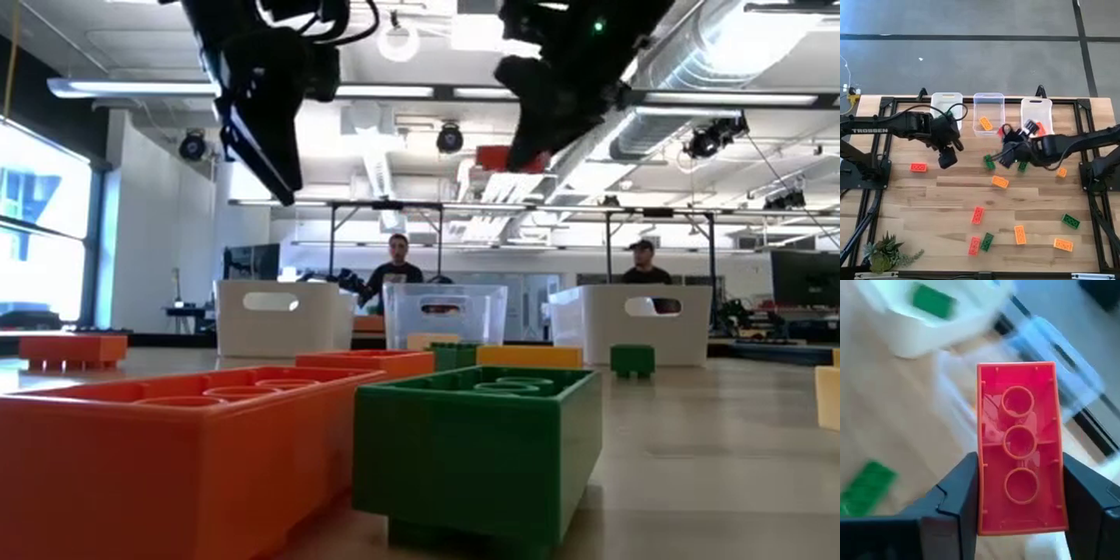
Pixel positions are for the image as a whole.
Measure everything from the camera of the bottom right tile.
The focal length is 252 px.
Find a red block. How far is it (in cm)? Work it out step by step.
Pixel: (1019, 446)
Opposite edges: (1020, 362), (1023, 535)
Apparent size = √((1023 − 1020)² + (535 − 362)²) = 173 px
Actual size ≈ 6.4 cm
Distance from the camera = focal length × actual size / apparent size = 252 × 6.4 / 173 = 9.3 cm
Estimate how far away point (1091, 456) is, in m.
0.38
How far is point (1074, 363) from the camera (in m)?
0.35
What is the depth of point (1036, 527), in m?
0.09
